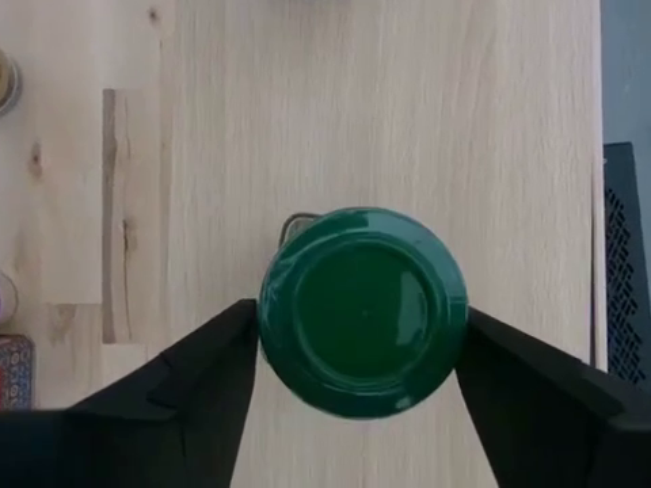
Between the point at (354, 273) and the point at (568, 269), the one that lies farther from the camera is the point at (568, 269).
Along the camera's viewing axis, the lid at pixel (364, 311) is 3.5 inches out.
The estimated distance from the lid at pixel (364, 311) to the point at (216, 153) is 5.2 inches.
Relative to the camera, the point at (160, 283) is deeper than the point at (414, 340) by 9.7 inches.
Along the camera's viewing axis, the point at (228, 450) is 3.2 inches out.
